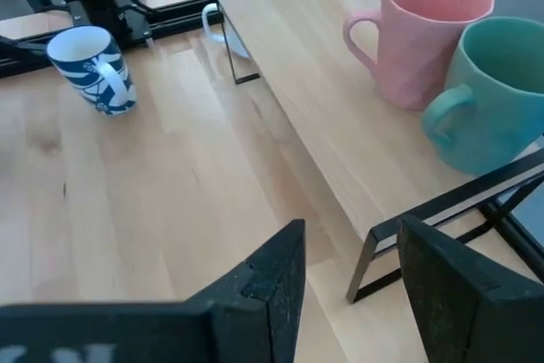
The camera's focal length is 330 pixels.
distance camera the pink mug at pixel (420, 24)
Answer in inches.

roughly 9.5 inches

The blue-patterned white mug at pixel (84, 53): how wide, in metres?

roughly 0.081 metres

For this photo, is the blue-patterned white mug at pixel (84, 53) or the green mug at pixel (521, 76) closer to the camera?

the green mug

